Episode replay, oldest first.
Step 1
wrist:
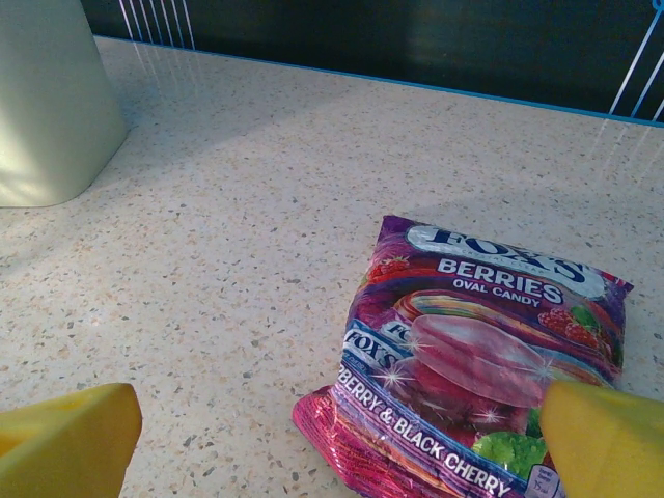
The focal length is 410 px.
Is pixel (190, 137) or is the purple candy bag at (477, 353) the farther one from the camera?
pixel (190, 137)
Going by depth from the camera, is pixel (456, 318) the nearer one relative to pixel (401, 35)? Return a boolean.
true
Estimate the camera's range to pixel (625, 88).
376 mm
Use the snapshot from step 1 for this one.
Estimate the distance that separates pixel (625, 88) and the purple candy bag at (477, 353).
369 mm
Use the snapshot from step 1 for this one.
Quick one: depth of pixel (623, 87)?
376 mm
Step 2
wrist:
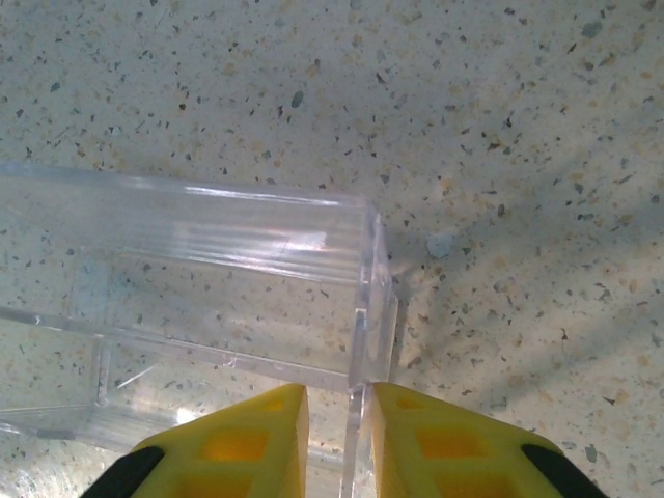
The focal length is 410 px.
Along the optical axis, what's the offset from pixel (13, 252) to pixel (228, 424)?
-86 mm
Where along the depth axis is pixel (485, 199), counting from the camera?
118 mm
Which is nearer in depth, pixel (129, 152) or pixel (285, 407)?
pixel (285, 407)
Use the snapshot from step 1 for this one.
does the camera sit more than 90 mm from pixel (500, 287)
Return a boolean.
true
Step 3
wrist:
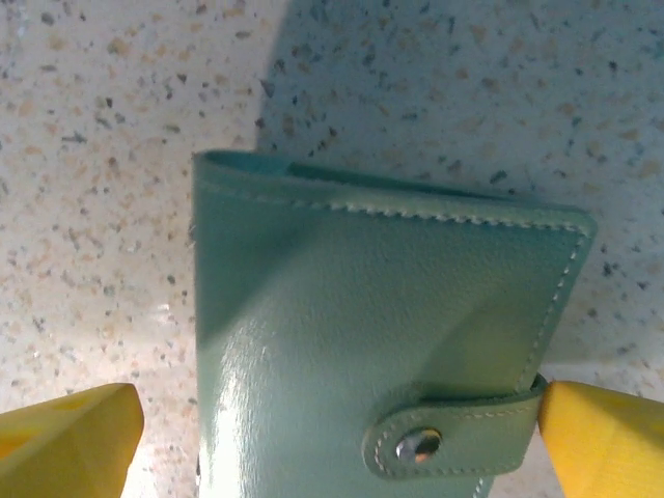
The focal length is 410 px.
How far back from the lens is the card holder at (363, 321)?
71 mm
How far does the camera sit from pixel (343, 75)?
79 mm
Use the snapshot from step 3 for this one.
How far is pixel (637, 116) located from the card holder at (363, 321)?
66 mm
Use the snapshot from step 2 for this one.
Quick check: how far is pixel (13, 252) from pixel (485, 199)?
174 mm
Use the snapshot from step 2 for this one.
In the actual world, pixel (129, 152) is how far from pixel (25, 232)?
55 mm
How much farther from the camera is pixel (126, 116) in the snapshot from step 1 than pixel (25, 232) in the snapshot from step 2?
227 mm
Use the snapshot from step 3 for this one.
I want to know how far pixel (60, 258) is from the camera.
101 mm
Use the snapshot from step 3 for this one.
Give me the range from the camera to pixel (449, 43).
75 mm
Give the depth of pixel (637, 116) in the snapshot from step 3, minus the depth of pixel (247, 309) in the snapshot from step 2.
-57 mm
